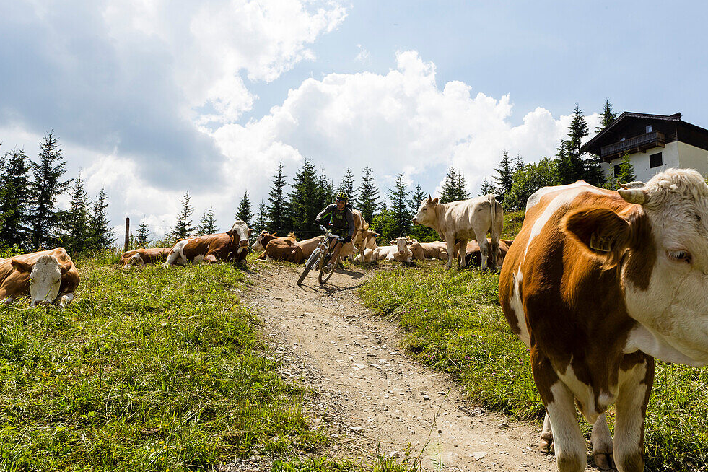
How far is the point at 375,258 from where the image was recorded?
21.8 meters

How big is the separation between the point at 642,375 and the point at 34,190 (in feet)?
136

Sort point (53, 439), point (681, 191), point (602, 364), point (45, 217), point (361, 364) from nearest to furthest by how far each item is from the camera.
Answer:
point (681, 191) < point (602, 364) < point (53, 439) < point (361, 364) < point (45, 217)

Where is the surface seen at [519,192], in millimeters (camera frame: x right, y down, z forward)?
(19632, -5150, 49077)

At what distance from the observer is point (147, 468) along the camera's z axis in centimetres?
305

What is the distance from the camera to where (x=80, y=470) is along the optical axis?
9.79ft

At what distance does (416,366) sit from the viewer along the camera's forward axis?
6.04 meters

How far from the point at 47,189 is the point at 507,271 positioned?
133ft

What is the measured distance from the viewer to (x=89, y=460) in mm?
3130

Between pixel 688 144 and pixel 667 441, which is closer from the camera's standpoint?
pixel 667 441

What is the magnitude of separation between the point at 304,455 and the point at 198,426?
935 mm

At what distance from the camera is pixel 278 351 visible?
603 cm

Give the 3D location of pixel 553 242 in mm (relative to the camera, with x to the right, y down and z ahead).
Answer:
(1366, 44, 2811)

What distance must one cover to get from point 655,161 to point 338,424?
47.5 meters

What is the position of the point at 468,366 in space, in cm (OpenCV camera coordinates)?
(153, 174, 553)

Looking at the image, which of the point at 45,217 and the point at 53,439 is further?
the point at 45,217

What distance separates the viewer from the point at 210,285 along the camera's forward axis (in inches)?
353

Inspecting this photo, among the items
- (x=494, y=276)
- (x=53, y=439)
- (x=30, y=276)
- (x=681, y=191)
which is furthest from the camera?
(x=494, y=276)

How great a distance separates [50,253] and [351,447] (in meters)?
7.51

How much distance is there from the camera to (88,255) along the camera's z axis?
15.2 m

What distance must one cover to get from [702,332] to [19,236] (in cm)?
3948

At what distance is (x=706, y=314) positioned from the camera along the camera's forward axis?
178cm
